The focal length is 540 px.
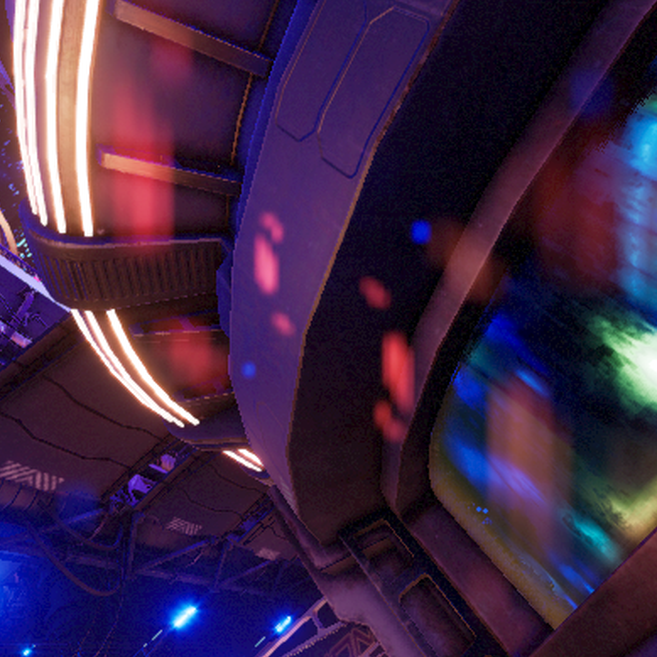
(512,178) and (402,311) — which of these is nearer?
(512,178)

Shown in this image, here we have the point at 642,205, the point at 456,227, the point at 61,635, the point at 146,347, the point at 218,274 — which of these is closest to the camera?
the point at 642,205

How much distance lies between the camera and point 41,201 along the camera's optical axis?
318 cm

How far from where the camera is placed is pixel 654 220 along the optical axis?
6.33 feet

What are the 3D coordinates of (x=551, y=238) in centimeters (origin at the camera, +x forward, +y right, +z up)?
(219, 90, 37)

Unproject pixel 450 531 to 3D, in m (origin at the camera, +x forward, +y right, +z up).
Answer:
(3.54, 0.78, -1.30)

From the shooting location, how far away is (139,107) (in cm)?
289

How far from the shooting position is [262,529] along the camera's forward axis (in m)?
16.6

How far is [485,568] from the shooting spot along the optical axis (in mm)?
3379

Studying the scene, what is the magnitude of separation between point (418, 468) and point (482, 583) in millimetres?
831

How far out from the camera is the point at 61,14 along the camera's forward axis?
8.43ft

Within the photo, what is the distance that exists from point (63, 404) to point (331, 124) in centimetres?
863

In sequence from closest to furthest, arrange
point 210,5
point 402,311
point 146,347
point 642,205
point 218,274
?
1. point 642,205
2. point 402,311
3. point 210,5
4. point 218,274
5. point 146,347

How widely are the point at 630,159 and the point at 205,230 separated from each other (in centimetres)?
242

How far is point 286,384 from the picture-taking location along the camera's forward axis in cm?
260

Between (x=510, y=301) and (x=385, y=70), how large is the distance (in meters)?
1.09

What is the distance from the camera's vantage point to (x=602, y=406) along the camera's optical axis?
83.1 inches

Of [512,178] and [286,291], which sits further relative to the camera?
[286,291]

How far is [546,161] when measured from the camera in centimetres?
201

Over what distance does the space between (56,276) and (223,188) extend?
1260mm

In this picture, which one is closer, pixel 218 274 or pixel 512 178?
pixel 512 178

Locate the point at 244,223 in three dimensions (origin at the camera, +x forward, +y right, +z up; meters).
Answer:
(2.57, -0.41, 0.51)

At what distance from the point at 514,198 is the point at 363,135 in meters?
0.64
